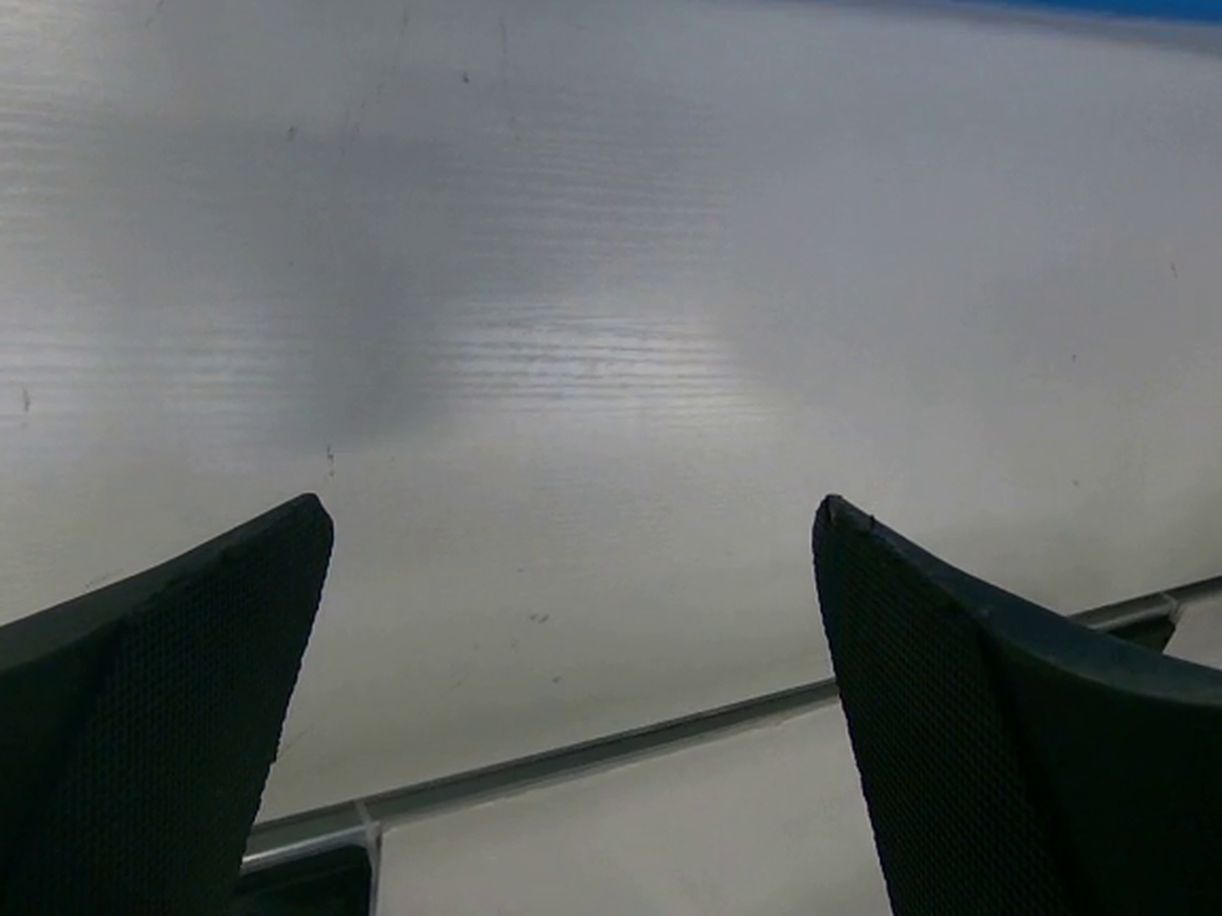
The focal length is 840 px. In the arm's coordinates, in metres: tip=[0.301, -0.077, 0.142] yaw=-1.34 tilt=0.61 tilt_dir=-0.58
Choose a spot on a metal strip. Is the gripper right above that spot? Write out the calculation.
Metal strip: at (336, 825)
Where the gripper would land: (390, 290)
Gap right in the image: about -0.047 m
Gap up in the image: about -0.231 m
Image right, in the arm's axes = (cos(yaw), sin(yaw)) = (cos(-1.34), sin(-1.34)) = (0.229, -0.973)
Image up, in the arm's axes = (-sin(yaw), cos(yaw)) = (0.973, 0.229)
Move = gap right * image right + gap up * image up = -0.047 * (0.229, -0.973) + (-0.231) * (0.973, 0.229) = (-0.236, -0.007) m
Goal = tip + move = (0.301, -0.077) + (-0.236, -0.007) = (0.065, -0.084) m
Length of the move = sqrt((-0.236)^2 + (-0.007)^2) = 0.236 m
Lined up (within 0.02 m)? 0.236 >= 0.02, so no
